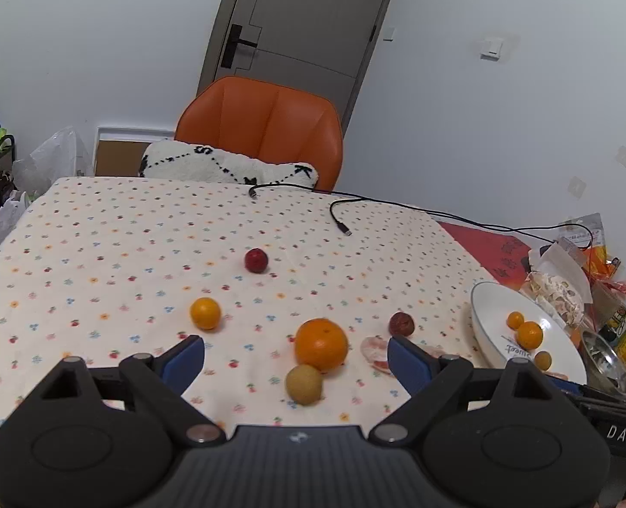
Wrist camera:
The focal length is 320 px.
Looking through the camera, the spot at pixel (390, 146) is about 149.5cm away.
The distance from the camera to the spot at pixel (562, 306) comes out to 43.4cm.
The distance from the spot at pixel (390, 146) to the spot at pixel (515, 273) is 106.4cm.
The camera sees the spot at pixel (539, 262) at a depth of 47.9cm.
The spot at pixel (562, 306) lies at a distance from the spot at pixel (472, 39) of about 115.8cm.
